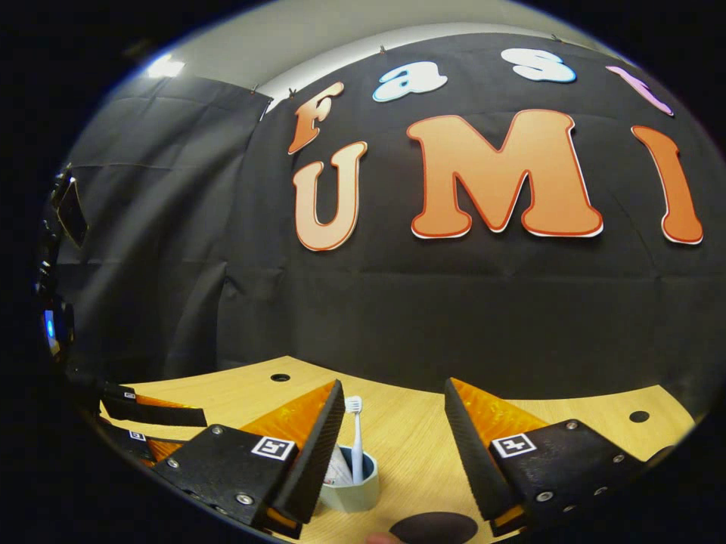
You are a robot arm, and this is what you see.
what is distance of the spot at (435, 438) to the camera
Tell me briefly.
From the lens, the spot at (435, 438) is about 0.276 metres away.

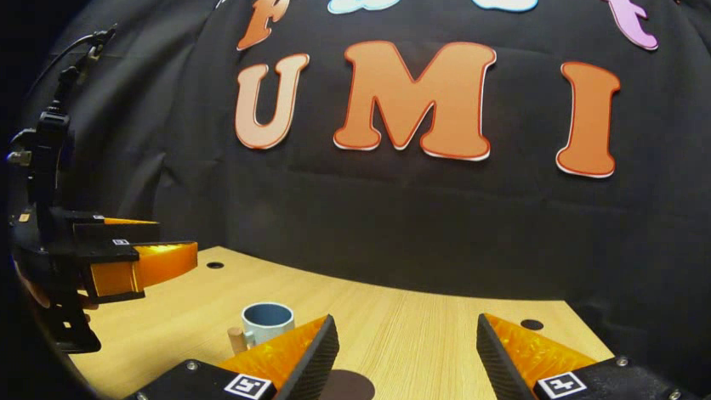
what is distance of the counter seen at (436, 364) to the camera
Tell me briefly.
From the lens, the counter seen at (436, 364) is about 0.325 metres away.

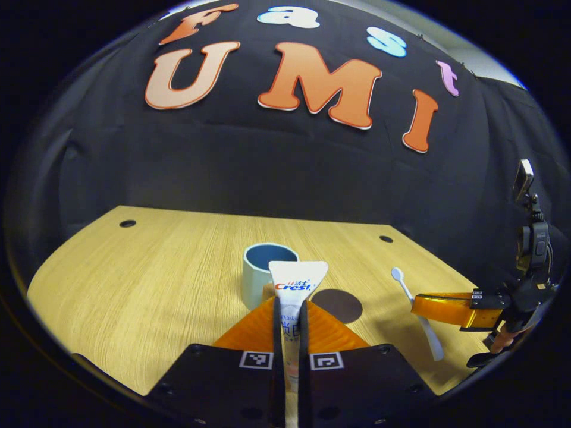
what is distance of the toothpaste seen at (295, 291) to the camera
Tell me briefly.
From the lens, the toothpaste seen at (295, 291) is about 0.135 metres away.

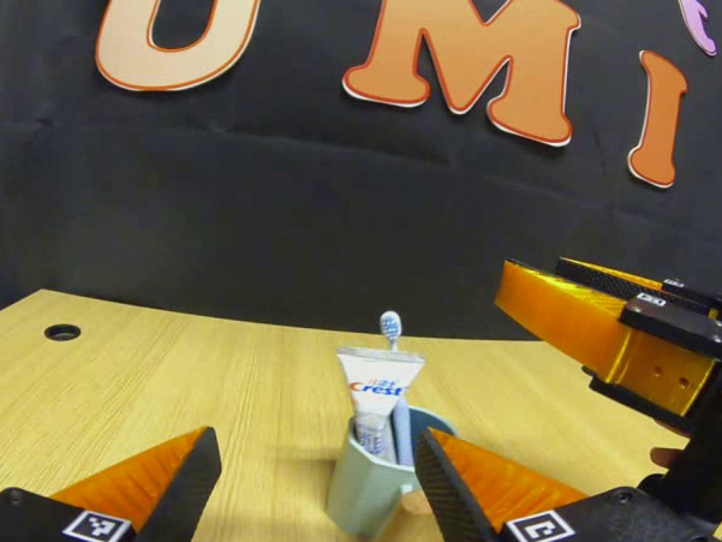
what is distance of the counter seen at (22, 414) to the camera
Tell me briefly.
From the lens, the counter seen at (22, 414) is about 0.263 metres away.

